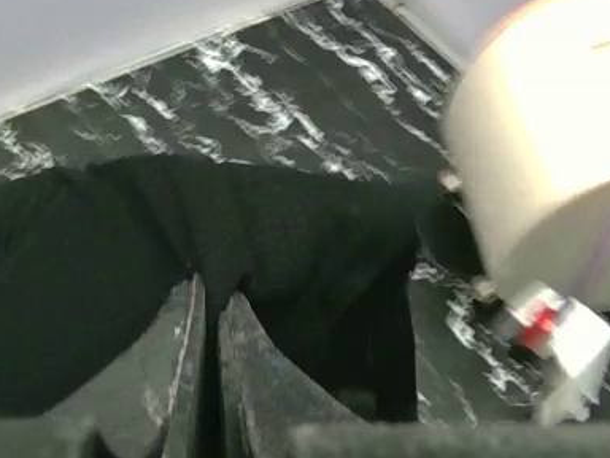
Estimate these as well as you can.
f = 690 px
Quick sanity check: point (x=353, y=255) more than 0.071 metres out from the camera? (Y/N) Y
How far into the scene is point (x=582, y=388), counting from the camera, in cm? 38.8 centimetres
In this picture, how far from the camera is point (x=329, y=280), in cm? 16.0 centimetres
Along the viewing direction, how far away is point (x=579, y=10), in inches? 21.3 inches
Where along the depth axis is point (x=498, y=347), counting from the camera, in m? 0.642 metres
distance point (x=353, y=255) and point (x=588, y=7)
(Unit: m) 0.460 metres
